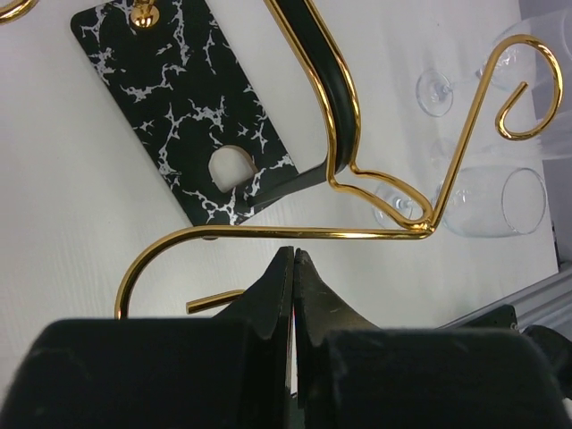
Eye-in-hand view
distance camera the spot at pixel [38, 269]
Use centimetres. 34.1 cm
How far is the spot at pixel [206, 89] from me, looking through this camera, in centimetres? 38.5 cm
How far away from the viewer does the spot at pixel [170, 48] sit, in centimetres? 37.1 cm
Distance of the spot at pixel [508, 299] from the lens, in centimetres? 59.1 cm
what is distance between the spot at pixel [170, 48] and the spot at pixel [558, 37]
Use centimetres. 39.7 cm
